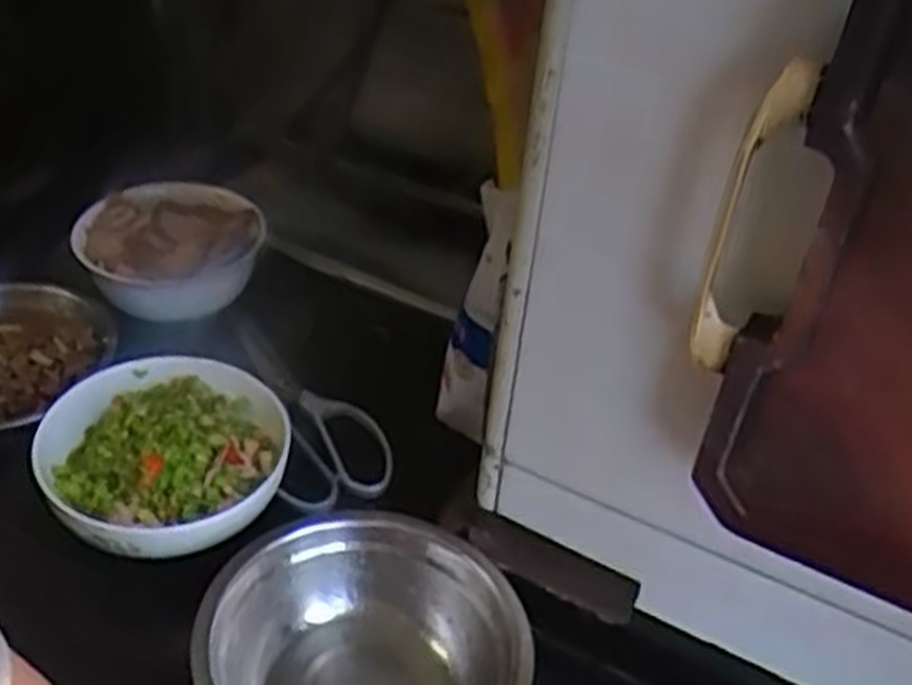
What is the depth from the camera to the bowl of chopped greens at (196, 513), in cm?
63.3
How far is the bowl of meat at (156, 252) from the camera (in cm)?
79.8
